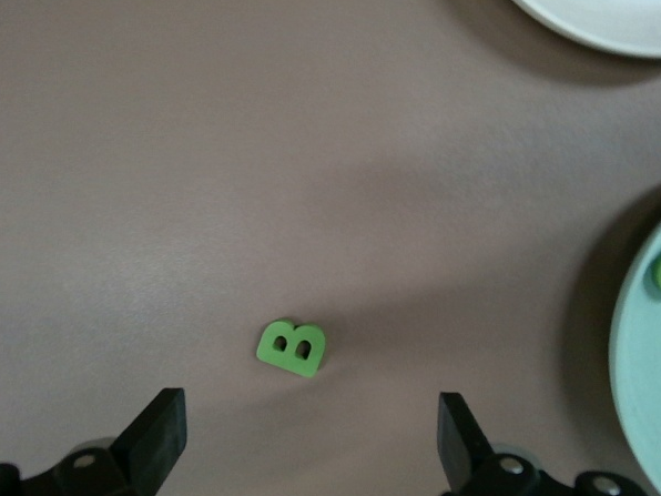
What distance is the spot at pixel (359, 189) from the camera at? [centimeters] 21.8cm
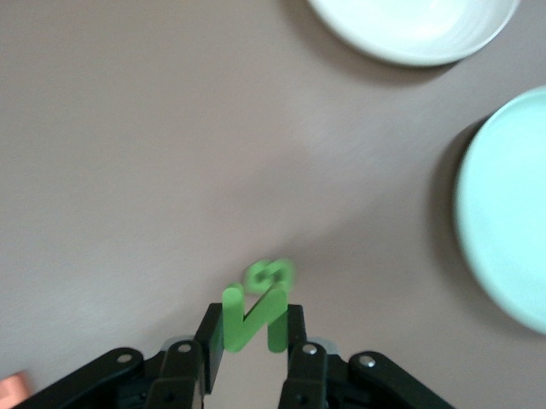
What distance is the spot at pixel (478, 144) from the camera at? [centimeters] 25.7cm
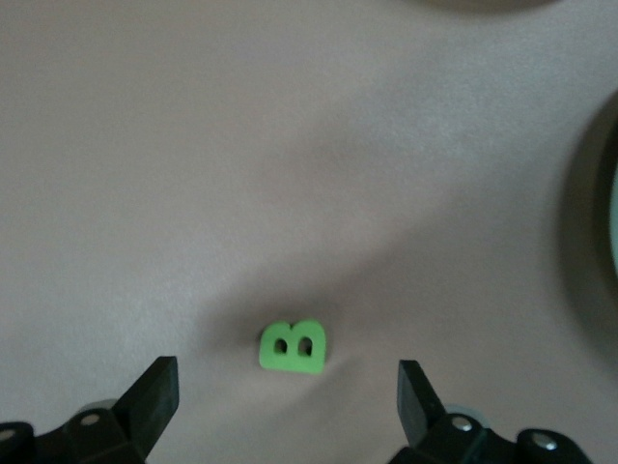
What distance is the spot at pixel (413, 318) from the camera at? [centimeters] 18.7cm
